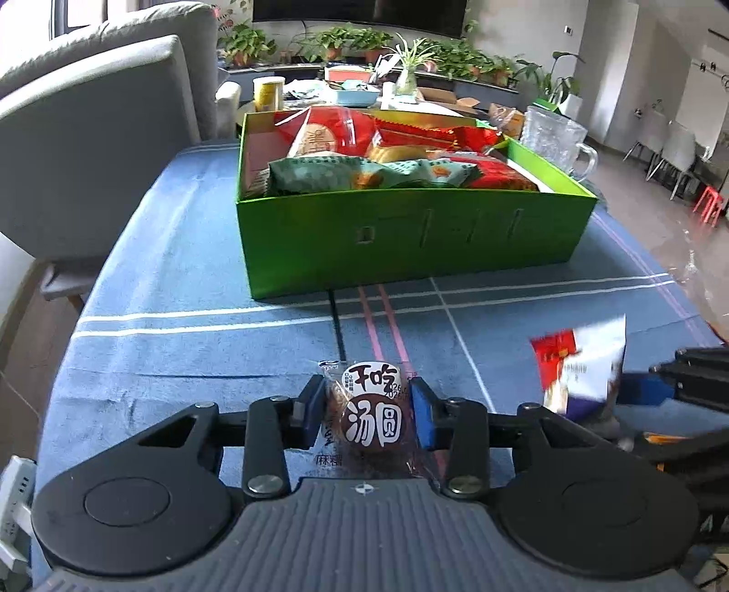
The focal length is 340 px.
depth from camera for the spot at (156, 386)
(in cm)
15.3
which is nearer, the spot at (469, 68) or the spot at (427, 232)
spot at (427, 232)
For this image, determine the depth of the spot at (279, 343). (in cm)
18.4
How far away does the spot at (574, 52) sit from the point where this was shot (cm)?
220.9
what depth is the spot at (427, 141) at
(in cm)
20.6
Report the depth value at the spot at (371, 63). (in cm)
197.3
